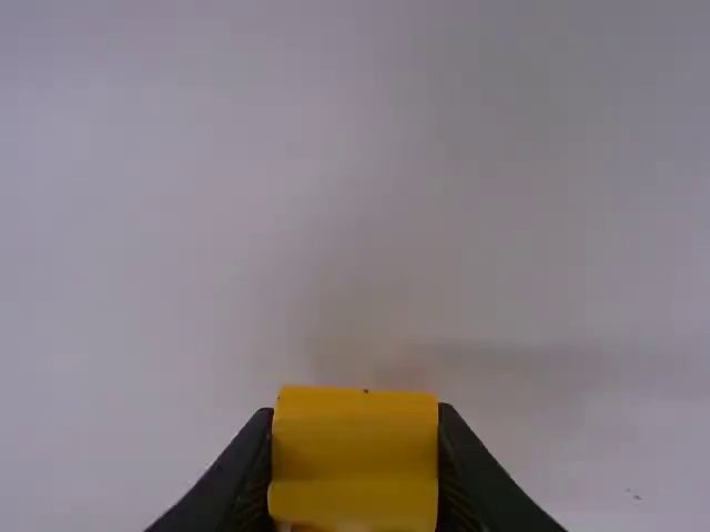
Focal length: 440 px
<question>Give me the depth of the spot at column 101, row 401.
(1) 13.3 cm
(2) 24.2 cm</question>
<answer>(1)</answer>
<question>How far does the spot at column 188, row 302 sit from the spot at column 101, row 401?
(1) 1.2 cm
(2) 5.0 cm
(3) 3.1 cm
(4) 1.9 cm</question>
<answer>(2)</answer>
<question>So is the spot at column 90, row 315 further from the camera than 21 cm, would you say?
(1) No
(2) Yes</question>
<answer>(1)</answer>
